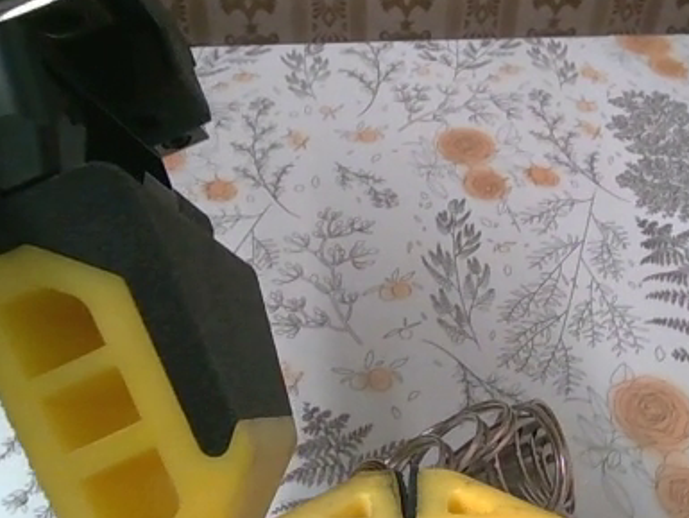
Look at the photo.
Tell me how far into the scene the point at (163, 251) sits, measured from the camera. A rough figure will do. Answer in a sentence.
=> The point at (163, 251) sits about 88 mm away.
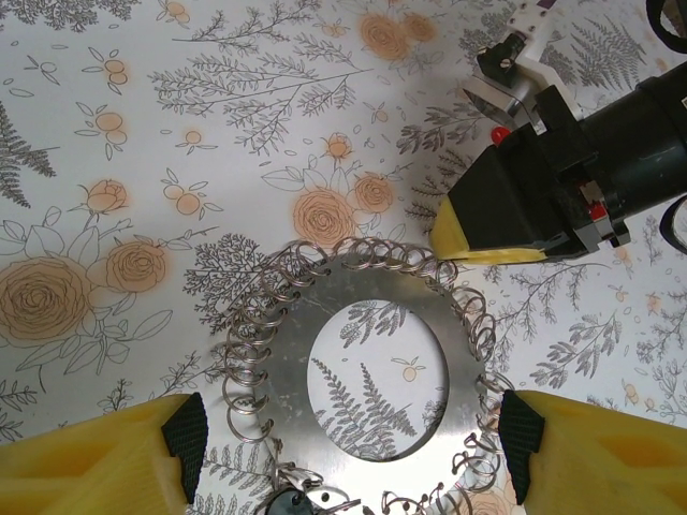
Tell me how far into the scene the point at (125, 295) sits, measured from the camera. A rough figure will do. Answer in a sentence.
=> The point at (125, 295) sits about 199 mm away.
